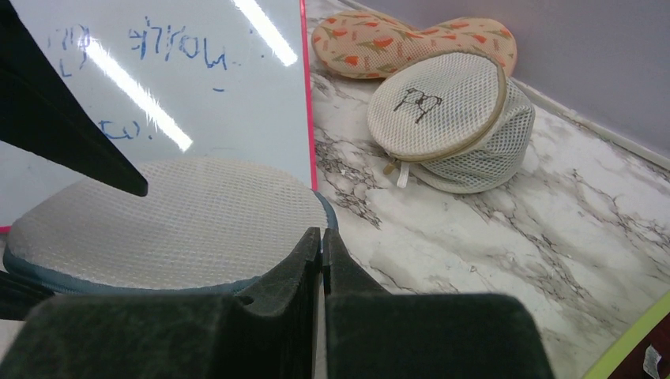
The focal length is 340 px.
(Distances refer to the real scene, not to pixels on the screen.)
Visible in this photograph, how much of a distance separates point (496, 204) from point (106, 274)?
375mm

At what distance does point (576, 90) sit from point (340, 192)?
1.249 ft

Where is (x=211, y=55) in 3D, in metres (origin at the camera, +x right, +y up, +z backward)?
(-0.142, 0.153, -0.383)

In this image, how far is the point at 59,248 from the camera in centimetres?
15.1

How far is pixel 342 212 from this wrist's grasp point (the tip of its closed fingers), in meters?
0.239

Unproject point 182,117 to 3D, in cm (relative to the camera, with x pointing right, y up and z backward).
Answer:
(-16.7, 8.1, -36.9)

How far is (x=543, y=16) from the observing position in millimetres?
473

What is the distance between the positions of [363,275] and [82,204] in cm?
16.5

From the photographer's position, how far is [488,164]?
36.6cm

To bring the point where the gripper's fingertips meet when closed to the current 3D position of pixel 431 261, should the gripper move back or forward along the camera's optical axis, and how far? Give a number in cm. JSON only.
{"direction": "forward", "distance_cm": 20.0}

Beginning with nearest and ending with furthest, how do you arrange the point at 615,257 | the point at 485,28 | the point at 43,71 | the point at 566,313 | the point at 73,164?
the point at 43,71 < the point at 73,164 < the point at 566,313 < the point at 615,257 < the point at 485,28

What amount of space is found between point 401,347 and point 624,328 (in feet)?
1.271

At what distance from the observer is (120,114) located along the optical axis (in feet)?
1.197

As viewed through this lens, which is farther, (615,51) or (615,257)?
(615,51)

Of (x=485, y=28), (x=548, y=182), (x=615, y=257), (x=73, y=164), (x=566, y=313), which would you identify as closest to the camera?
(x=73, y=164)

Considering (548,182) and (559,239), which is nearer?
(559,239)

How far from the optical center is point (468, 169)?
369 mm

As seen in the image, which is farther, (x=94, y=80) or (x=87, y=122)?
(x=94, y=80)

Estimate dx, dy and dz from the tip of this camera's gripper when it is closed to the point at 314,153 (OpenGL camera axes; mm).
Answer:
(-19, 60, -224)

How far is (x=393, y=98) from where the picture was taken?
0.411 meters

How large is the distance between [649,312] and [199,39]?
476 mm

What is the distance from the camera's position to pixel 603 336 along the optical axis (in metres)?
0.301

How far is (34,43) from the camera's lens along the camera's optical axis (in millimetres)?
126

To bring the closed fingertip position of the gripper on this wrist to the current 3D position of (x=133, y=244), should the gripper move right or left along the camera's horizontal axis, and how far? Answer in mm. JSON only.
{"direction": "left", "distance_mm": 87}

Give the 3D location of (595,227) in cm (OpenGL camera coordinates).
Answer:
(28.2, -3.8, -37.1)

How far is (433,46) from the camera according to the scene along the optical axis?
47.4 cm
